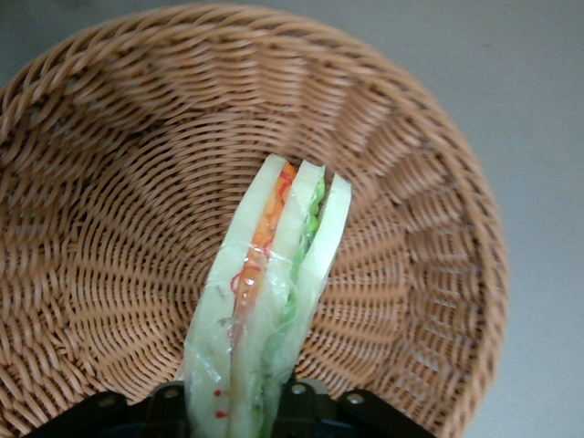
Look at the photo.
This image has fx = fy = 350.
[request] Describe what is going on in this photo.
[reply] A wrapped sandwich with orange and green fillings is at the black gripper jaws, over a round brown basket. The basket sits on a plain grey surface.
[request] Distance of the spot at column 241, row 141 from the lens? Answer in cm. No need to be exact.
[reply] about 21 centimetres
[request] How far off is the spot at column 301, row 34 from whoever took this picture? Answer in cm. No need to be exact.
[reply] about 17 centimetres
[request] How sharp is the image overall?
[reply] Slightly soft and grainy
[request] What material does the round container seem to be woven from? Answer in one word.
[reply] Wicker
[request] The spot at column 82, row 233 or the sandwich @ column 274, row 292: which one is farther away from the camera?
[reply] the spot at column 82, row 233
